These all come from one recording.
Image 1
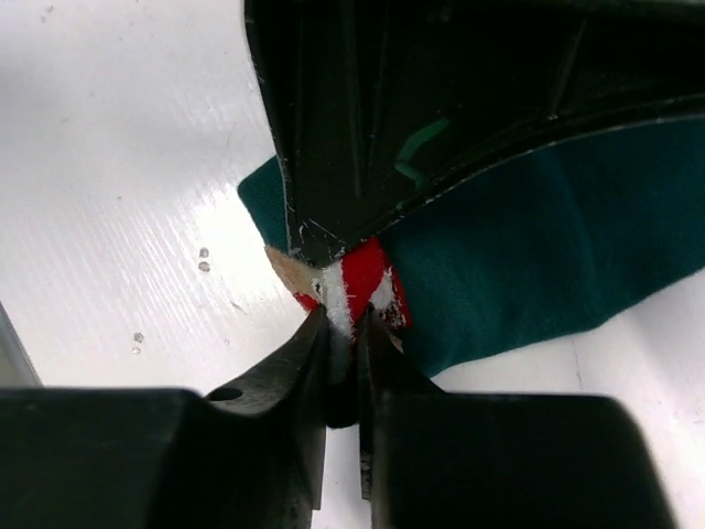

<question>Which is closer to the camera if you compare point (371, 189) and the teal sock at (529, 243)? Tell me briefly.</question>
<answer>Point (371, 189), I think.</answer>
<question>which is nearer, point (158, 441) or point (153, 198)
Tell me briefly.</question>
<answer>Point (158, 441), it seems.</answer>
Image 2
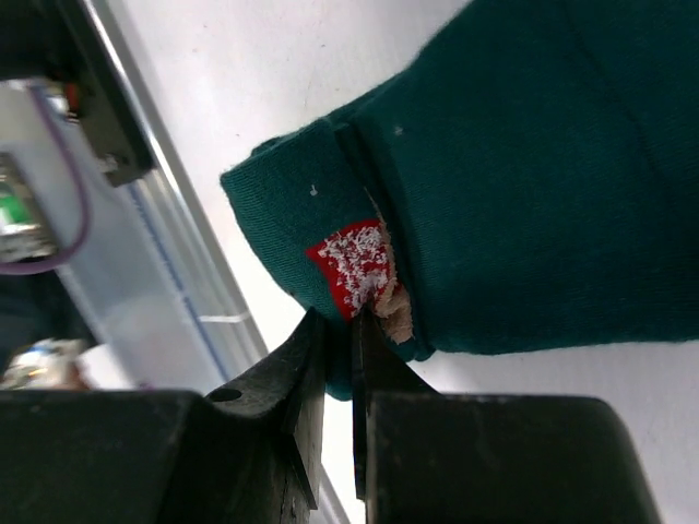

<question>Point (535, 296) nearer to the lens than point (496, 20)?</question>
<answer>No.</answer>
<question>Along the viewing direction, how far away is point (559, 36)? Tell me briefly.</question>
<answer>Looks like 3.4 inches.</answer>
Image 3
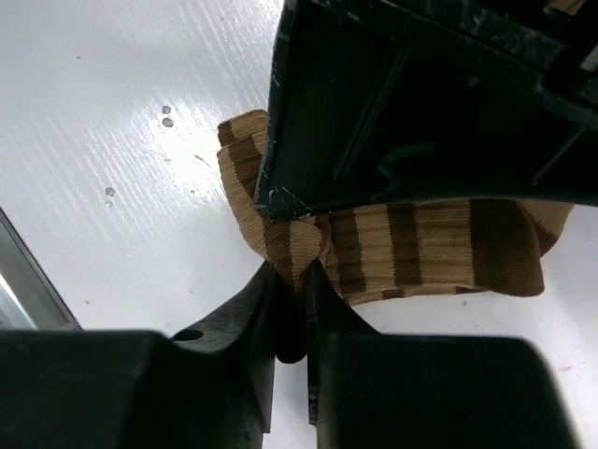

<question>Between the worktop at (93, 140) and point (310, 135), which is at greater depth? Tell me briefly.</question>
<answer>I'd go with the worktop at (93, 140).</answer>
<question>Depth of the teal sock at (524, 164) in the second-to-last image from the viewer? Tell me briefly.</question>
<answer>4.0 inches.</answer>
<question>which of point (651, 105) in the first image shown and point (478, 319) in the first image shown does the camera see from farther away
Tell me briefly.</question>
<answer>Point (478, 319) in the first image shown lies farther out.</answer>
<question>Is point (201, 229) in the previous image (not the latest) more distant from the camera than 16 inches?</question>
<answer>No.</answer>
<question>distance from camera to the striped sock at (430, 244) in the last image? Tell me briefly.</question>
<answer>The striped sock at (430, 244) in the last image sits about 5.8 inches away.</answer>
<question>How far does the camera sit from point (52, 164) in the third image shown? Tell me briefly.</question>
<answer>Point (52, 164) in the third image shown sits about 6.1 inches away.</answer>
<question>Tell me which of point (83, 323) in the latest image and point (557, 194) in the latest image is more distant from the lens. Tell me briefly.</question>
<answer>Point (83, 323) in the latest image is further.</answer>
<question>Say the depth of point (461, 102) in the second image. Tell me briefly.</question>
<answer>4.1 inches, roughly.</answer>
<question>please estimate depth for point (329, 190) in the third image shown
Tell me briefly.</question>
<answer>Depth: 4.4 inches.</answer>
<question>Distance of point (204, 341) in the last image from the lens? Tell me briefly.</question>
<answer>2.7 inches from the camera.</answer>
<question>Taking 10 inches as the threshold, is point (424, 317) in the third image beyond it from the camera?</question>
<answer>No.</answer>
